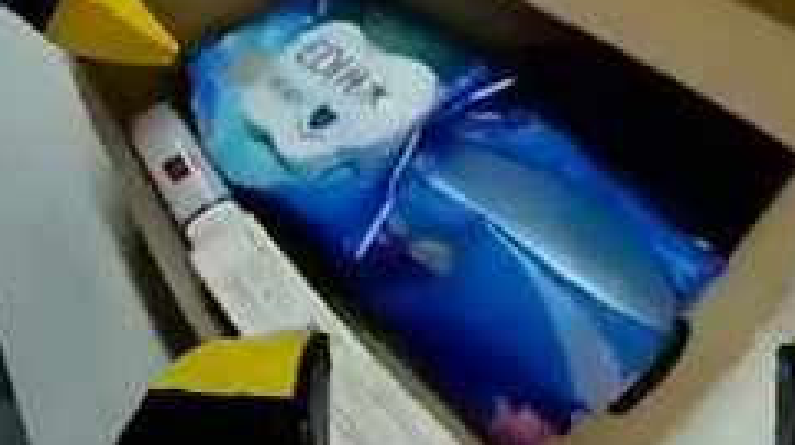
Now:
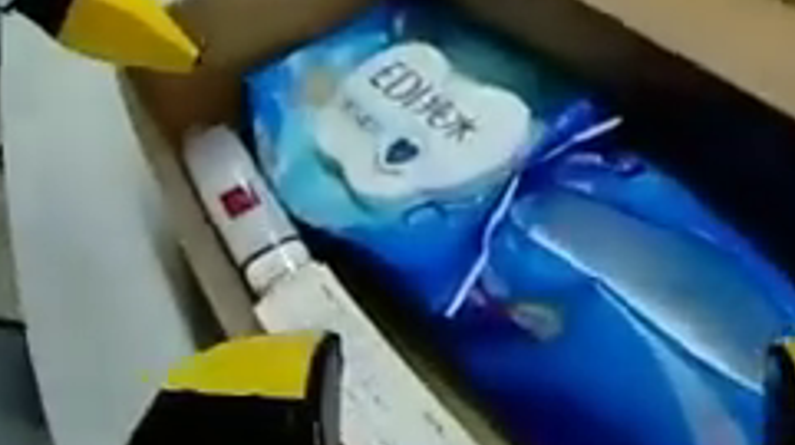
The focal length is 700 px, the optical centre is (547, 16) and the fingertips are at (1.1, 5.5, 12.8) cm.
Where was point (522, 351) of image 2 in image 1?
[421, 285]
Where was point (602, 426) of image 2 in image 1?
[487, 346]
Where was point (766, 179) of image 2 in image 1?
[637, 126]
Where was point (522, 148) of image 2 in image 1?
[427, 109]
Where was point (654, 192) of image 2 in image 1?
[537, 140]
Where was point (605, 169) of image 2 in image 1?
[497, 123]
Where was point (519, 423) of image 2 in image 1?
[415, 345]
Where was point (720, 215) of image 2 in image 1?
[595, 159]
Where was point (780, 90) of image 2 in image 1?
[656, 50]
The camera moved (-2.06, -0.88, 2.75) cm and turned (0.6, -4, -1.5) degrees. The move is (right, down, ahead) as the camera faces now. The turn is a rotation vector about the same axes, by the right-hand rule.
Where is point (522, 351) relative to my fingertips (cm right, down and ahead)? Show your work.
Same point in image 1: (421, 285)
Lens distortion: too large to triangulate
Depth by eye ≈ 18.5 cm
Right of the camera ≈ -0.7 cm
Down from the camera ≈ 9.6 cm
Offset = (right, down, depth) - fingertips = (-0.7, 9.6, 18.5) - (1.1, 5.5, 12.8) = (-1.8, 4.1, 5.7) cm
Would the fingertips close on that exact spot? no
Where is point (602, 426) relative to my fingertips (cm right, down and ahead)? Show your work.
Same point in image 1: (487, 346)
Lens distortion: too large to triangulate
Depth by eye ≈ 16.4 cm
Right of the camera ≈ 1.5 cm
Down from the camera ≈ 11.0 cm
Offset = (right, down, depth) - fingertips = (1.5, 11.0, 16.4) - (1.1, 5.5, 12.8) = (0.4, 5.5, 3.6) cm
Would the fingertips close on that exact spot? no
